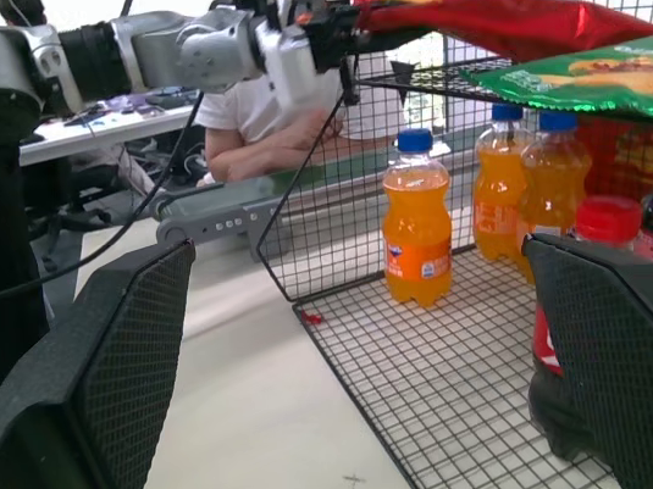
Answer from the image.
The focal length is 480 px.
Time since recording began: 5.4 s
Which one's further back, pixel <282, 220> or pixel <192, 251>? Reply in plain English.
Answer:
Comparing pixel <192, 251> and pixel <282, 220>, the more distant object is pixel <282, 220>.
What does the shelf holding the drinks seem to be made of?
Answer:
It seems to be made of black metal wire mesh.
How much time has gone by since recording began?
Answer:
5.4 s
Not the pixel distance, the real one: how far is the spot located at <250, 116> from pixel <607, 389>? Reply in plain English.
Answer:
The straight-line distance between the spot located at <250, 116> and pixel <607, 389> is 1118 millimetres.
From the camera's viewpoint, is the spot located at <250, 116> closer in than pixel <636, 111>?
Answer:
no
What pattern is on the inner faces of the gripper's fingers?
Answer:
A fine textured grid
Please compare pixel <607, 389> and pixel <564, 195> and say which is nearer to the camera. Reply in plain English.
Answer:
Comparing how far pixel <607, 389> and pixel <564, 195> are from the camera, the nearer is pixel <607, 389>.
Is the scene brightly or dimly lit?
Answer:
It is brightly lit, with the background washed out near the top.
